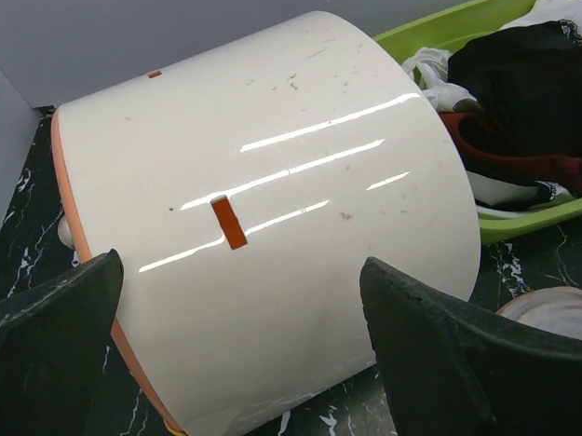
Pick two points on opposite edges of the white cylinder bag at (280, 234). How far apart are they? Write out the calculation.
True size: about 19.4 cm
Edges: (204, 53), (342, 380)
Size in the image = sqrt((342 - 204)^2 + (380 - 53)^2) = 355 px
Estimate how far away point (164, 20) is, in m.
0.519
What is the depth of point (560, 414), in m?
0.055
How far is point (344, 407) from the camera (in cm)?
33.4
